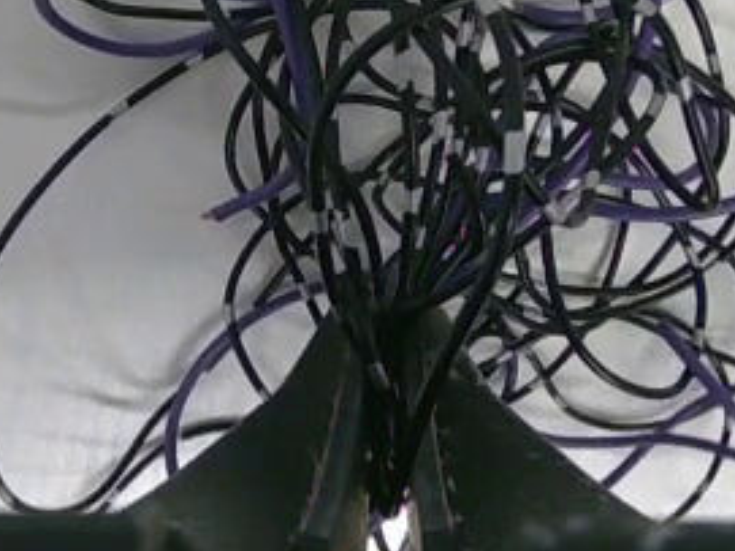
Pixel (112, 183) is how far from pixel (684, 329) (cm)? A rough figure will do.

10 cm

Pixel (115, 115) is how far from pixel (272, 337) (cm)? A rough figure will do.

4 cm

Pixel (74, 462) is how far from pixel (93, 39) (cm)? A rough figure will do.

7 cm

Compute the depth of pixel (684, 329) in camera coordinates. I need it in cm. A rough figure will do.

18 cm

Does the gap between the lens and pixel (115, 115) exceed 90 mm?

Yes

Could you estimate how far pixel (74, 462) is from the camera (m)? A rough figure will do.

0.18 m

